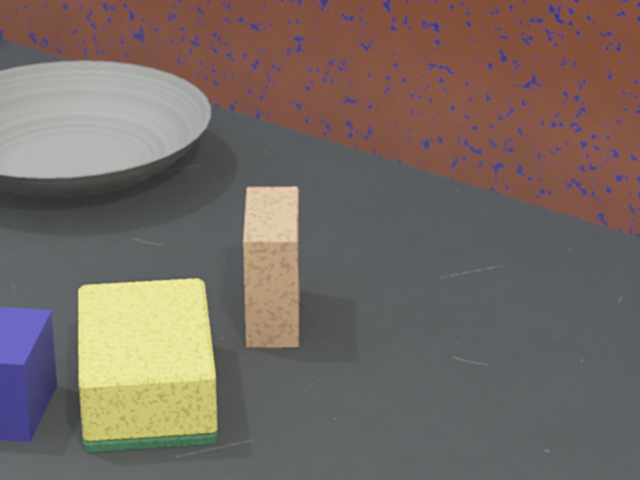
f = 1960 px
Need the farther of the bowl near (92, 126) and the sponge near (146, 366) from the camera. The bowl
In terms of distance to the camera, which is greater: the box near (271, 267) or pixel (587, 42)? Pixel (587, 42)
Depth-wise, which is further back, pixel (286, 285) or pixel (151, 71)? Pixel (151, 71)
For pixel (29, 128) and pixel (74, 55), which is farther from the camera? Pixel (74, 55)
